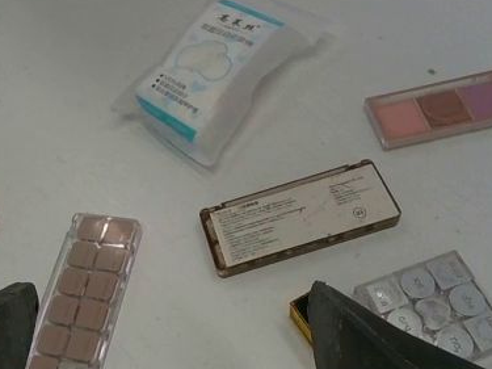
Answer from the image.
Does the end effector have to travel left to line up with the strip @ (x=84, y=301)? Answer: yes
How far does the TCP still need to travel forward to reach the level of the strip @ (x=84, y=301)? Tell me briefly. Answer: To be level with the strip @ (x=84, y=301), the gripper must still advance 10.3 centimetres.
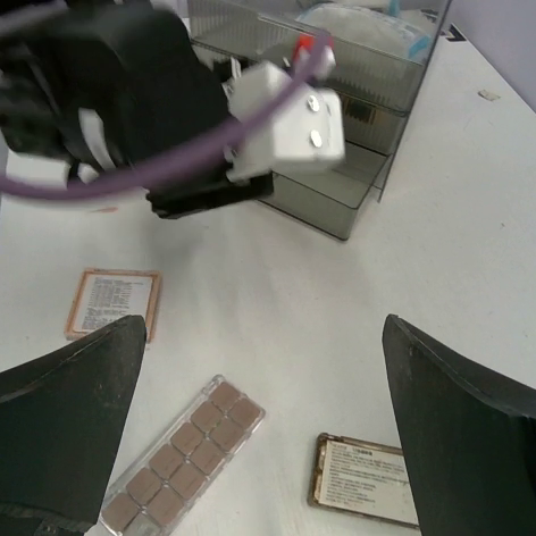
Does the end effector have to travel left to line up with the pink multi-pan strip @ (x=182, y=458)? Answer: yes
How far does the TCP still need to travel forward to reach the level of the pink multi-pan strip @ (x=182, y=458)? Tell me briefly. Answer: To be level with the pink multi-pan strip @ (x=182, y=458), the gripper must still advance 2.1 centimetres.
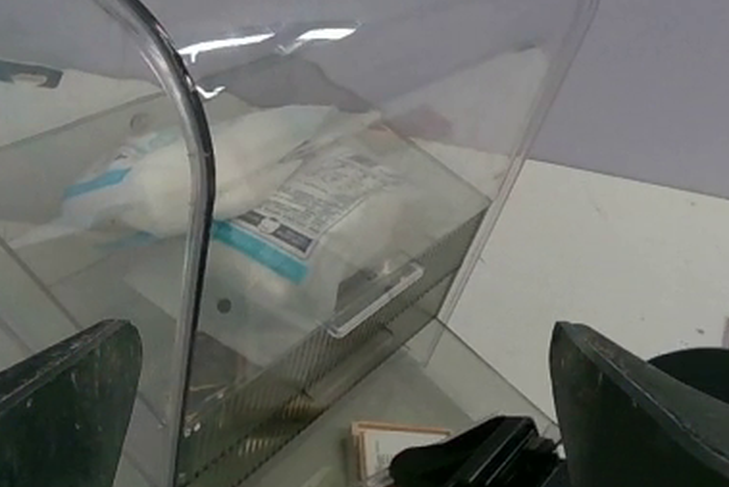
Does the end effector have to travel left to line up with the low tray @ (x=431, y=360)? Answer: no
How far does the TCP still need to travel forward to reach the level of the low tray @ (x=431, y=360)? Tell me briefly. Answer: To be level with the low tray @ (x=431, y=360), the gripper must still advance 21.4 centimetres.
